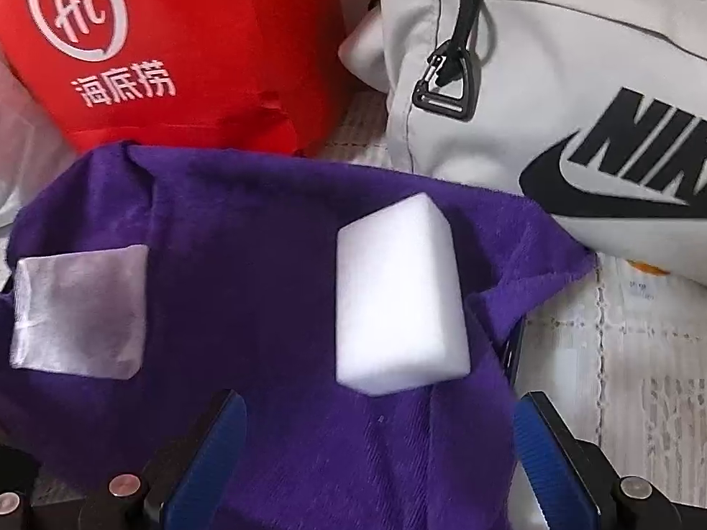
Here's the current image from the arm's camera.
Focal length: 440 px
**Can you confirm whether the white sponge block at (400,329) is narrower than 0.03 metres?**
nope

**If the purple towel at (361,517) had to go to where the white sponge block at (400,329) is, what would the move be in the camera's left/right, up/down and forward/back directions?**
0.016 metres right, 0.083 metres up and 0.000 metres forward

